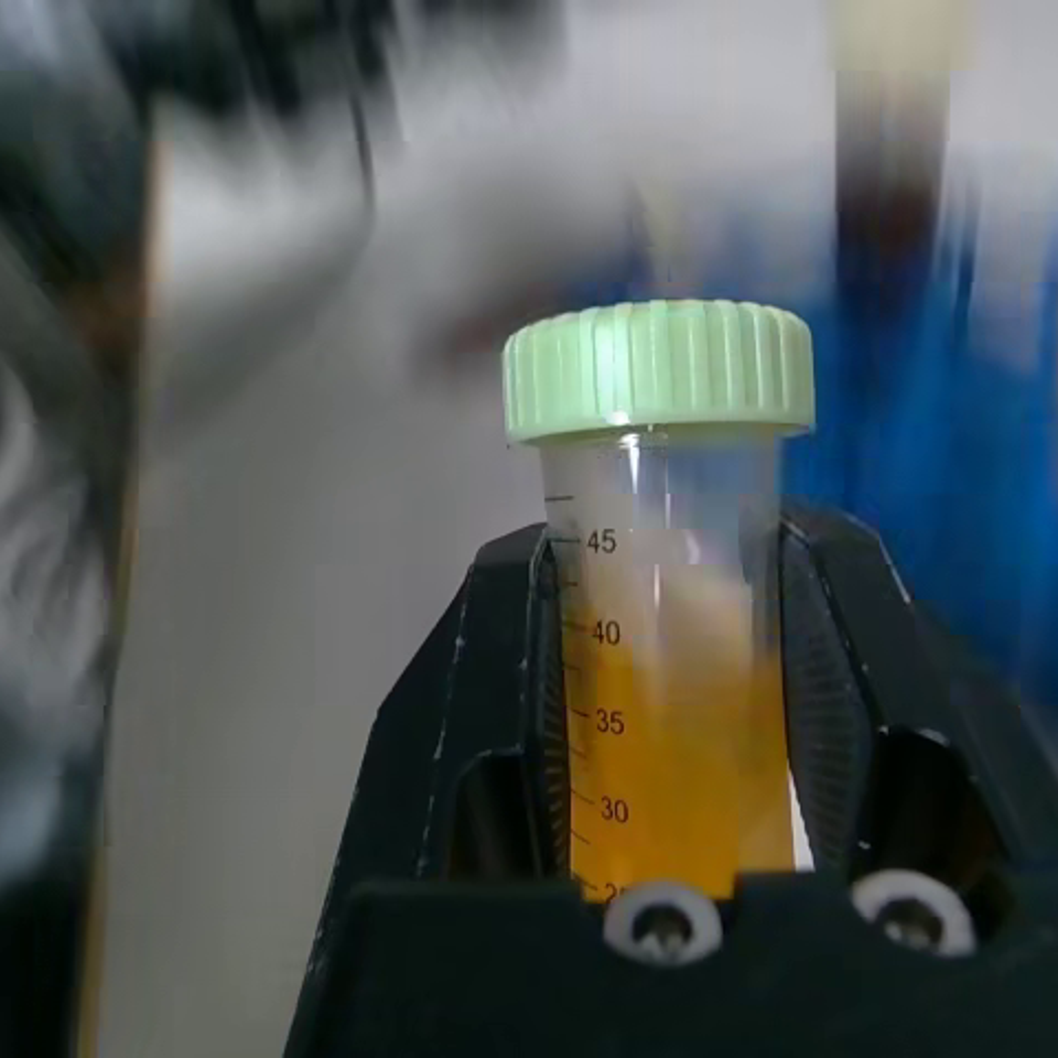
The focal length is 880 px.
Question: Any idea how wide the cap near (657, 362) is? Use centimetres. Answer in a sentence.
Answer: The estimated width of the cap near (657, 362) is 1.2 centimetres.

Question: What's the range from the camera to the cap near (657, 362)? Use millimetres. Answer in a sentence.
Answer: The depth of the cap near (657, 362) is 83 millimetres.

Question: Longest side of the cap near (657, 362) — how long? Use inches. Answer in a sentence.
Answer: Based on the photo, the length of the cap near (657, 362) is estimated at 1.3 inches.

